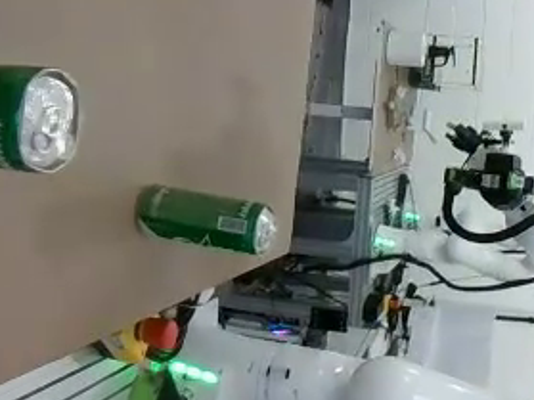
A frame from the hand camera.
To pick up the green can @ (190, 217), how wide is it across?
(a) 8 cm (b) 3 cm (c) 2 cm (d) 5 cm
d
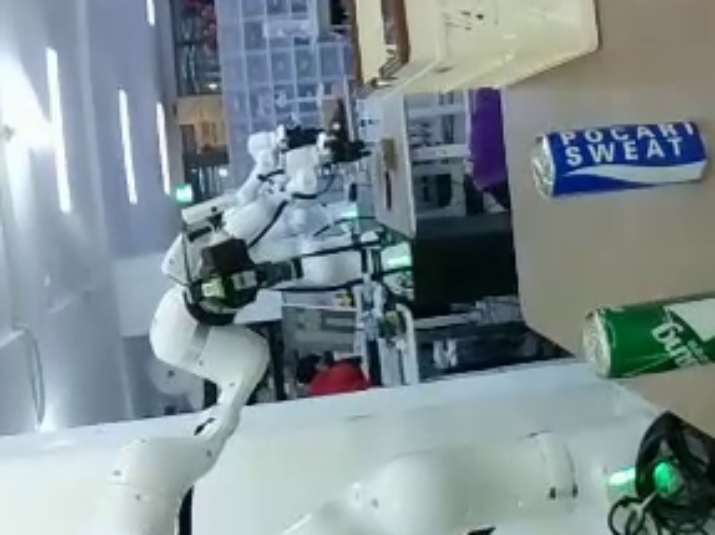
To pick up the can @ (626, 155), how wide is it across?
(a) 5 cm (b) 2 cm
a
